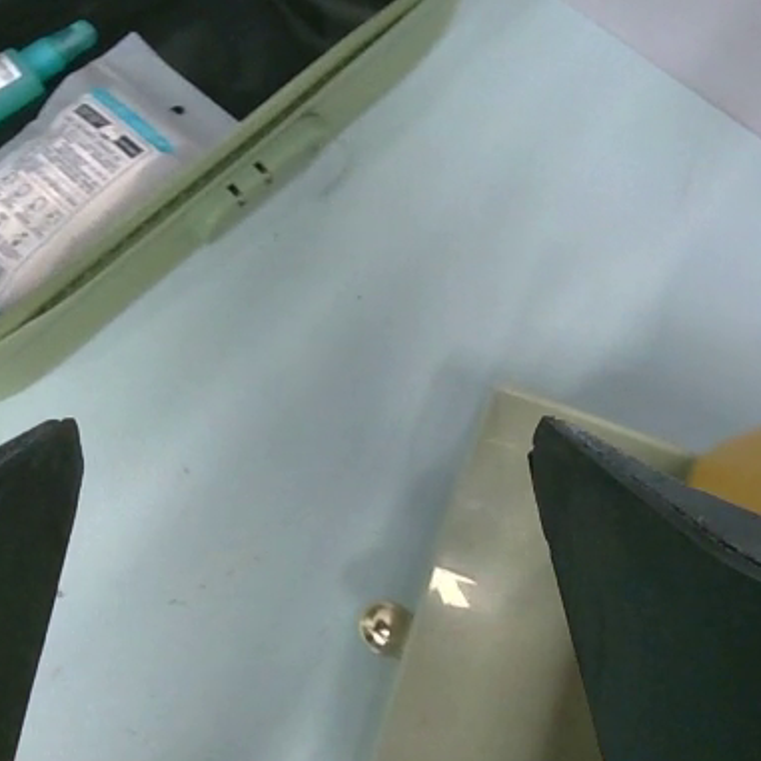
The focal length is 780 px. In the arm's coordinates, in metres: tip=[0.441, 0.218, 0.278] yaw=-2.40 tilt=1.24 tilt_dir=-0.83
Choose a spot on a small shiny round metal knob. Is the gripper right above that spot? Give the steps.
Small shiny round metal knob: pixel (384, 624)
Where the gripper would land: (304, 558)
Offset right in the picture ≈ 0.033 m
Offset up in the picture ≈ -0.032 m
Picture right, in the arm's axes = (cos(yaw), sin(yaw)) = (cos(-2.40), sin(-2.40)) = (-0.737, -0.675)
Picture up, in the arm's axes = (-sin(yaw), cos(yaw)) = (0.675, -0.737)
Move = offset right * picture right + offset up * picture up = 0.033 * (-0.737, -0.675) + (-0.032) * (0.675, -0.737) = (-0.046, 0.001) m
Target = tip + move = (0.441, 0.218) + (-0.046, 0.001) = (0.395, 0.219) m
Distance to move = sqrt((-0.046)^2 + 0.001^2) = 0.046 m
Lined up (within 0.02 m)? 0.046 >= 0.02, so no
